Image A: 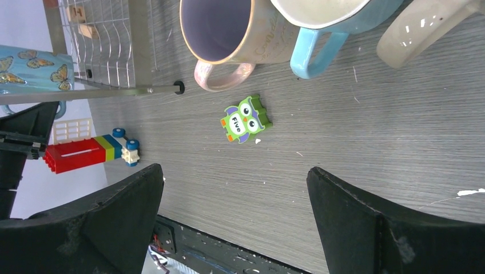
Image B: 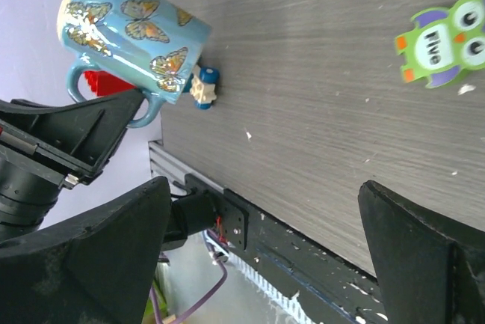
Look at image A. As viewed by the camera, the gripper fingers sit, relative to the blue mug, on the left.
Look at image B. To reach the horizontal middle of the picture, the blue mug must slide right.
